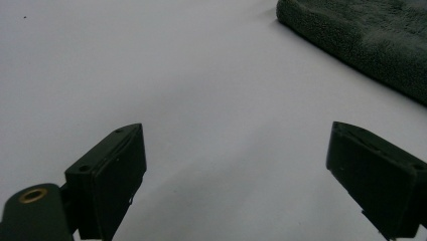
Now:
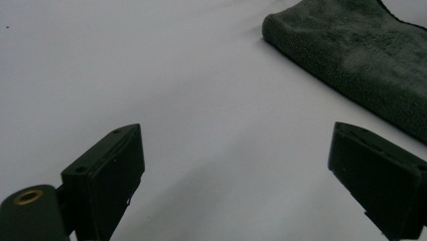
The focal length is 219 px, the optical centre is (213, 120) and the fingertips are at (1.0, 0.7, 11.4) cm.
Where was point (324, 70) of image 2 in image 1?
[340, 51]
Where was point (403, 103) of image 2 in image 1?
[421, 84]
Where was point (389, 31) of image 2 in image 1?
[410, 10]
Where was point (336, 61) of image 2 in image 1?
[353, 40]
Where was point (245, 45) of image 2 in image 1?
[258, 29]
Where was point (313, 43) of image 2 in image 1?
[329, 22]
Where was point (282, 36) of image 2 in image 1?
[297, 16]
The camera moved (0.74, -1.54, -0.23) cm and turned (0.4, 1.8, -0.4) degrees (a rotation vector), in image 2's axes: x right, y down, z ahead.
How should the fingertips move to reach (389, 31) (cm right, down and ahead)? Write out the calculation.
In image 1: (410, 10)
Lens distortion: small
Without the rotation = (410, 10) rotated by (-0.4, -1.8, 0.4) degrees = (398, 16)
Shift in y = 16 − 31 = -15 px
Pixels from centre = 16 − 120 = -104 px
Depth = (focal length × move down − pixels from centre × move ahead) / shift = (219 × (-1.54) − (-104) × (-0.23)) / (-15) = (-337.26 − 23.92) / (-15) = -361.18 / (-15) = 24.1 cm
Right of the camera ≈ 19.5 cm
Down from the camera ≈ -9.9 cm
Offset = (right, down, depth) − fingertips = (19.5, -9.9, 24.1) − (1.0, 0.7, 11.4) = (18.5, -10.6, 12.7) cm
If I closed now, would that point be between the fingertips? no
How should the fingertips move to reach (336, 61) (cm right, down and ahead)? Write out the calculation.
In image 1: (353, 40)
Lens distortion: small
Without the rotation = (353, 40) rotated by (-0.4, -1.8, 0.4) degrees = (344, 44)
Shift in y = 44 − 61 = -17 px
Pixels from centre = 44 − 120 = -76 px
Depth = (focal length × move down − pixels from centre × move ahead) / shift = (219 × (-1.54) − (-76) × (-0.23)) / (-17) = (-337.26 − 17.48) / (-17) = -354.74 / (-17) = 20.9 cm
Right of the camera ≈ 11.9 cm
Down from the camera ≈ -5.7 cm
Offset = (right, down, depth) − fingertips = (11.9, -5.7, 20.9) − (1.0, 0.7, 11.4) = (10.9, -6.4, 9.5) cm
If I closed now, would that point be between the fingertips? no
